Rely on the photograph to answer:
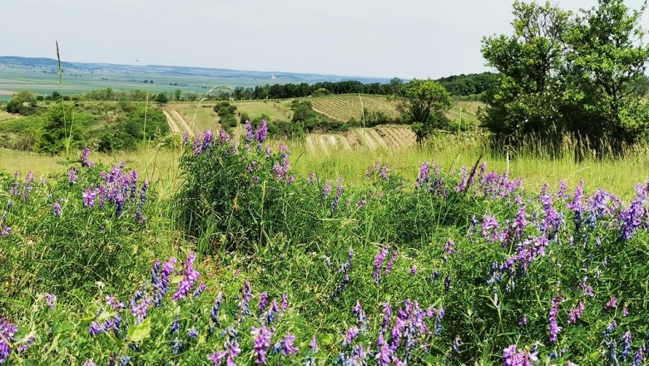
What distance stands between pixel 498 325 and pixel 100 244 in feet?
7.15

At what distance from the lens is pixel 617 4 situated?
12.7 m

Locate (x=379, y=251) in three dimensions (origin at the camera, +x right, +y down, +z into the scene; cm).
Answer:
(35, 44, 316)

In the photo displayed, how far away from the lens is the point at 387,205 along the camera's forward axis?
407cm

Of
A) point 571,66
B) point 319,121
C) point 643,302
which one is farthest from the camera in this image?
point 319,121

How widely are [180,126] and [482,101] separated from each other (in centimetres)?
3152

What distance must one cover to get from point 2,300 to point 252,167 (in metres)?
1.86

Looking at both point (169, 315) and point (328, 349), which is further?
point (328, 349)

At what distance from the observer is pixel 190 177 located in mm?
3883

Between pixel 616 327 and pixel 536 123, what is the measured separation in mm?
15386

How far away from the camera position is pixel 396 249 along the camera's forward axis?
3633 millimetres

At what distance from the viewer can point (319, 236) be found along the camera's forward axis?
3.53m

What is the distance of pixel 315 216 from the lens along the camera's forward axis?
12.1 feet

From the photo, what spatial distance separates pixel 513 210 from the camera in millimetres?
3596

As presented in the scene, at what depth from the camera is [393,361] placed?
5.78ft

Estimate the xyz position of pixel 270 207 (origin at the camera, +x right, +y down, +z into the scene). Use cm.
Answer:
(-39, 18, 365)

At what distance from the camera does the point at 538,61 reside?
696 inches

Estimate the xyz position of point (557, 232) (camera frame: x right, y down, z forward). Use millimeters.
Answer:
(1195, 254, 2555)

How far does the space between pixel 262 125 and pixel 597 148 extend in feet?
37.2

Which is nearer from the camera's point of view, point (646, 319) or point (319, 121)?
point (646, 319)

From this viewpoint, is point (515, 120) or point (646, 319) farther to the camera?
point (515, 120)

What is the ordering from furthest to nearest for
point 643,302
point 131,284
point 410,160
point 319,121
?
point 319,121
point 410,160
point 131,284
point 643,302

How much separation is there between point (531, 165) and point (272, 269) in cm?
649
